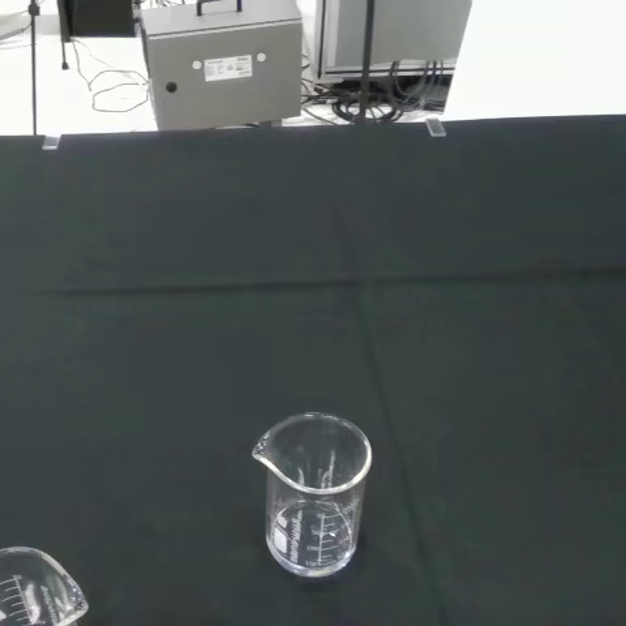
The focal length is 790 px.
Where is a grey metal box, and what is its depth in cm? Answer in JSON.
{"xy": [224, 68], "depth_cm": 205.9}
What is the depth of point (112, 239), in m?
0.861
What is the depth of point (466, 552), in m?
0.561
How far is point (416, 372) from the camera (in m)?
0.700
